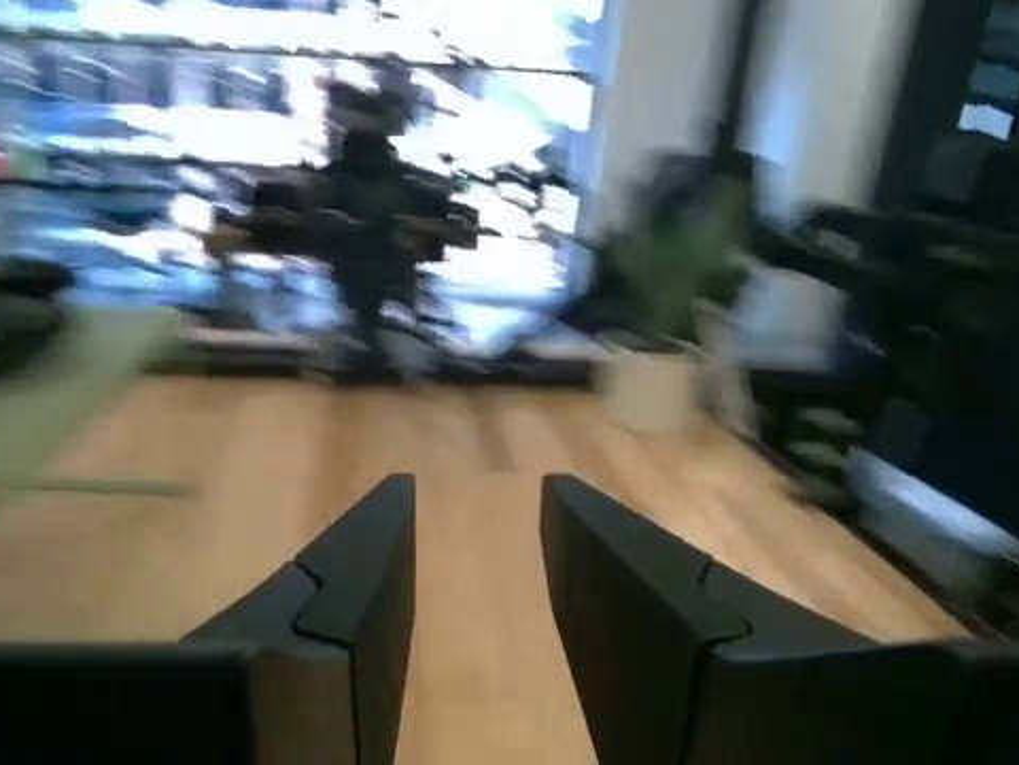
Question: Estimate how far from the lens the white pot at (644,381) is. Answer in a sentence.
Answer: Measured from the camera, the white pot at (644,381) is 26.0 inches away.

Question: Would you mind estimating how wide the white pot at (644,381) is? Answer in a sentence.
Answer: The width across the white pot at (644,381) works out to 3.7 inches.

